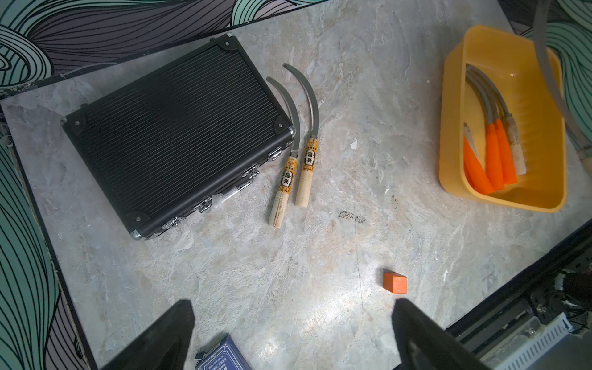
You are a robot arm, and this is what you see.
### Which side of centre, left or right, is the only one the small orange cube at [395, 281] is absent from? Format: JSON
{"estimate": "left"}

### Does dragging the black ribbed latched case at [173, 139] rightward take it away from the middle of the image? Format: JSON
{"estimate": "no"}

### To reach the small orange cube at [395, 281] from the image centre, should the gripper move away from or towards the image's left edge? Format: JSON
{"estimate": "away from"}

